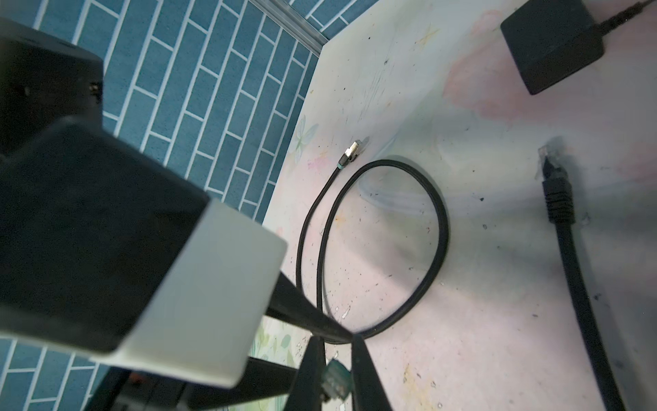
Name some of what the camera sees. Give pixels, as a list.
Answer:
- looped black cable (443, 232)
- teal-booted plug (335, 384)

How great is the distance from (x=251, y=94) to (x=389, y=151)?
1.358 feet

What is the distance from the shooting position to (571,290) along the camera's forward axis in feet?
0.384

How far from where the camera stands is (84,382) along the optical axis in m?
0.457

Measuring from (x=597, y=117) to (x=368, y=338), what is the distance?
0.214 metres

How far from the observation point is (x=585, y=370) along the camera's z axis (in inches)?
4.29

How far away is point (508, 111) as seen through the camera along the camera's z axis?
16.8cm

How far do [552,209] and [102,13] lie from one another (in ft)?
2.122

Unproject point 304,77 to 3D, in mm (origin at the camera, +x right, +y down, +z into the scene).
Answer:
(-74, -324, 583)

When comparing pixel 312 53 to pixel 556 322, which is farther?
pixel 312 53

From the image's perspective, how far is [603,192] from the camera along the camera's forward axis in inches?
4.74

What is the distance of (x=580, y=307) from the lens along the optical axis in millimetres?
113

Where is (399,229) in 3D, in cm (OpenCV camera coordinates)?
(6.2, 1.3, 21.8)

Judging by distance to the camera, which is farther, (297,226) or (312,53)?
(312,53)

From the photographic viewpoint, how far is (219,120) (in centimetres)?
50.3

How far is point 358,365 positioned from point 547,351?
115 millimetres

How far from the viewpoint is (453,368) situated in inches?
6.00

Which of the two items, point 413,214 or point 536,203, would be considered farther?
point 413,214
